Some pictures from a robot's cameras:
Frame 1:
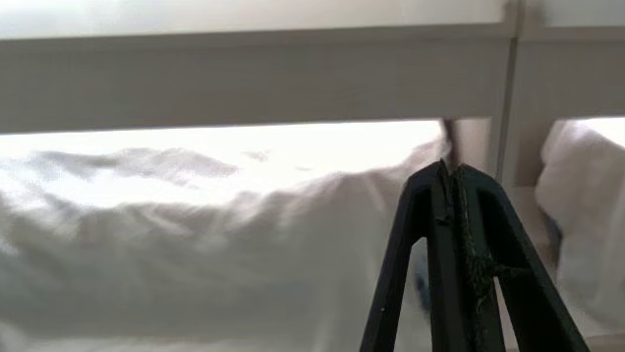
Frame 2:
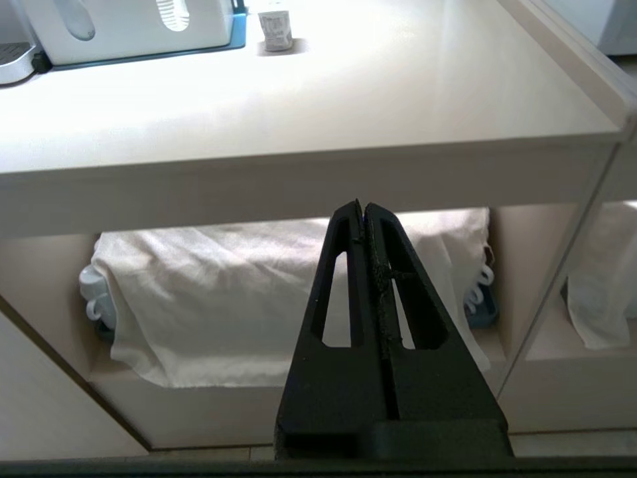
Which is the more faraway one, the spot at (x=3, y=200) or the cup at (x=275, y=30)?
The cup at (x=275, y=30).
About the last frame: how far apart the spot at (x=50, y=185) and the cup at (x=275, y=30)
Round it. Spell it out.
Thirty-seven centimetres.
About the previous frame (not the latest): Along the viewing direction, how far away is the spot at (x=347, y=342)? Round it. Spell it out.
Eighty-six centimetres.
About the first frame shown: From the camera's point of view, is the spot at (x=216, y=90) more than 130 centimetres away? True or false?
False.
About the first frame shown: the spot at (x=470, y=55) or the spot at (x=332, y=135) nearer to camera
The spot at (x=470, y=55).
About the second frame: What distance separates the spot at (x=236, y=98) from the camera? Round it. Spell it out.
Fifty-five centimetres.
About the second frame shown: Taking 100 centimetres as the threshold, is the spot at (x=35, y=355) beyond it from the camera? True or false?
False.
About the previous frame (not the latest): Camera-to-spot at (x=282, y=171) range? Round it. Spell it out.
Eighty-eight centimetres.
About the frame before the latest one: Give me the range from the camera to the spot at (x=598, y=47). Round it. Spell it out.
Fifty-four centimetres.
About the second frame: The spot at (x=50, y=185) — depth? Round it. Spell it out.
Forty-eight centimetres.
